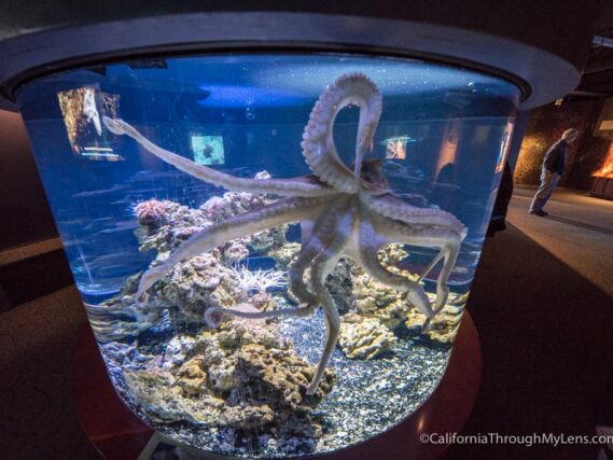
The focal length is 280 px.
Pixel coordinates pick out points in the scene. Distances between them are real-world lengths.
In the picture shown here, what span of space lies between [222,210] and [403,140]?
144cm

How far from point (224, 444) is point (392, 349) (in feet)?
3.66

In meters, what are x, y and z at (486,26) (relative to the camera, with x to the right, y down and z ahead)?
(0.46, -0.52, 0.75)

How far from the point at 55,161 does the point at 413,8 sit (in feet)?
5.06

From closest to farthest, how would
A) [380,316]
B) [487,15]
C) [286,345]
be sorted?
[487,15] → [286,345] → [380,316]

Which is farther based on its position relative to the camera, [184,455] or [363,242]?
[184,455]

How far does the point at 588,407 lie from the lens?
1.99 m

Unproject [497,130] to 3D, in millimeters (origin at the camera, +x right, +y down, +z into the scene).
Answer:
(921, -482, 1419)

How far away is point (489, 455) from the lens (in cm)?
172

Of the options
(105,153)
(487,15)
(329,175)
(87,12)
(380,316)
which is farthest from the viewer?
(380,316)

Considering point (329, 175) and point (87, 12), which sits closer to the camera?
point (87, 12)

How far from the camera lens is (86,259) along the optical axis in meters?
1.45

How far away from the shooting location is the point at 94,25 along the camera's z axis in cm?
63

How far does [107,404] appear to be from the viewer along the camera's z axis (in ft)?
5.05

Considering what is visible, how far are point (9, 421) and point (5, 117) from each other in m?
3.62

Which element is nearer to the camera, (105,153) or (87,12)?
(87,12)

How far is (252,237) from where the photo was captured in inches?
99.0

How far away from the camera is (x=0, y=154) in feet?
11.2

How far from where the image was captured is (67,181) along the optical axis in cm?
128

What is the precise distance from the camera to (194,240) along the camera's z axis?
0.93 meters

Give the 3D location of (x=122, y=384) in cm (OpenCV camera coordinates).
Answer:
(-103, 85, 151)

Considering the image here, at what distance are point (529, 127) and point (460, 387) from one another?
14321 millimetres

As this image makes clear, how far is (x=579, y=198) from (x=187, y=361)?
12.8 metres
